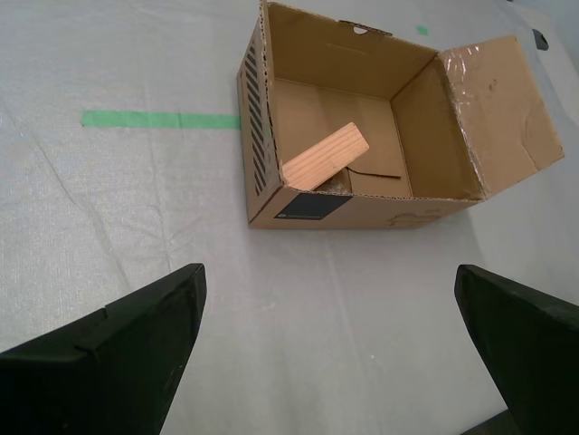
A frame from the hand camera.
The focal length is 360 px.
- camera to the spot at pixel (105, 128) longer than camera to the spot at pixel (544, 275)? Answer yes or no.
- no
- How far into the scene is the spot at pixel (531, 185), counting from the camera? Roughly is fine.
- Roughly 0.47m from the viewpoint.
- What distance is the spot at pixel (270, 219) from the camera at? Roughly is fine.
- 0.27m from the camera.
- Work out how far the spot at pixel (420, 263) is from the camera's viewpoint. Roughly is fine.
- The spot at pixel (420, 263) sits about 0.35m away.
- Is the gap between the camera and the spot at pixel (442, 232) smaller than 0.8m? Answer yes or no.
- yes
